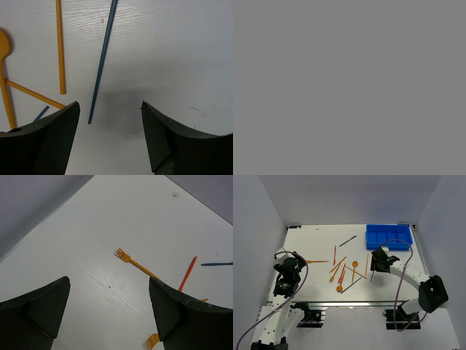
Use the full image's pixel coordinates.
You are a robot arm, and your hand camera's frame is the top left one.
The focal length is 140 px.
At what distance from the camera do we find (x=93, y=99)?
223mm

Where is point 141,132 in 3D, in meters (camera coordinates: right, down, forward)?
(0.043, 0.072, 0.241)

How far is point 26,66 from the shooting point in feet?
0.68

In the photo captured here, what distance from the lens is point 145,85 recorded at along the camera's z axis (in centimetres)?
21.5

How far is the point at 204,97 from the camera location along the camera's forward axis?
220 mm

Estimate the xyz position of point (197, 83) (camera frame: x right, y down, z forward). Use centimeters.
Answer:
(12.2, -1.0, 21.3)

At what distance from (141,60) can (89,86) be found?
0.283 ft

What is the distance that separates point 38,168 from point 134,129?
180mm

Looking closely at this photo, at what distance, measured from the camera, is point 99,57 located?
8.01 inches

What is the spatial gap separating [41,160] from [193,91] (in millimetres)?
215

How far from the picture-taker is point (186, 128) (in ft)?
0.27

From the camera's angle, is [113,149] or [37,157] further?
[113,149]

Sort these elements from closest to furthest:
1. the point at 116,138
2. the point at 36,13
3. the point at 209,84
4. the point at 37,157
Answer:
the point at 37,157
the point at 36,13
the point at 209,84
the point at 116,138

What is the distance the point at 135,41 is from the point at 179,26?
6.2 centimetres

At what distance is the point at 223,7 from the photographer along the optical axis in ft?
0.60

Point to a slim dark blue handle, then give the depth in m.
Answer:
[103, 54], 0.201 m

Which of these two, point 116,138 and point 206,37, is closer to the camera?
point 206,37

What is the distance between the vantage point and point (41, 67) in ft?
0.68
